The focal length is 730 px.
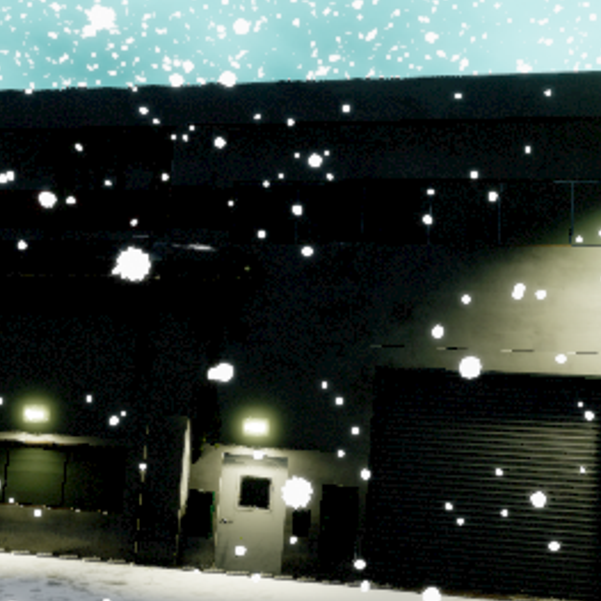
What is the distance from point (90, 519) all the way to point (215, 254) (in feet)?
21.5

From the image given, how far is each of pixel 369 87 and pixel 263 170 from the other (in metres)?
2.97

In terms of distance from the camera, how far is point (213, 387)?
53.2ft

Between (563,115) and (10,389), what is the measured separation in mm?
13864

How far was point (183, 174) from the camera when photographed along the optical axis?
17423 millimetres

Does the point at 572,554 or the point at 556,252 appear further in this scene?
the point at 556,252

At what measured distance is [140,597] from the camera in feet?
37.6

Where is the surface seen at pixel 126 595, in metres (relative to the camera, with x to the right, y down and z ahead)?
(-2.79, 4.82, 11.59)

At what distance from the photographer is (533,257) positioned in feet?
50.4

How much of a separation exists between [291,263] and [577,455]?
7.38 meters

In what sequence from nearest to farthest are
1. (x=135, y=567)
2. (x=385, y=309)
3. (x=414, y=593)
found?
(x=414, y=593)
(x=135, y=567)
(x=385, y=309)

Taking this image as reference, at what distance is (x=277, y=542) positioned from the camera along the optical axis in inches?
600

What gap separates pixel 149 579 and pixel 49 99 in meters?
11.8

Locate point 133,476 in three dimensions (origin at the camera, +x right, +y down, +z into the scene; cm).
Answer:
(-369, 399, 1624)

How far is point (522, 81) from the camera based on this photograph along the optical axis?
16062 millimetres

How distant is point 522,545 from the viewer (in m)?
14.3

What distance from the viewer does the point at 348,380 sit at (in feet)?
51.4

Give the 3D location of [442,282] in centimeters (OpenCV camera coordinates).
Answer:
(309, -33, 1569)

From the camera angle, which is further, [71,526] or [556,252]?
[71,526]

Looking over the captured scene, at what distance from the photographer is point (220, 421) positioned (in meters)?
16.1

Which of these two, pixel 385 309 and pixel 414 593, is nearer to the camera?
pixel 414 593

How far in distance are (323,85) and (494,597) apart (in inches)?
459

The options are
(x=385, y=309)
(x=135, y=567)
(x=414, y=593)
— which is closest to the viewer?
(x=414, y=593)
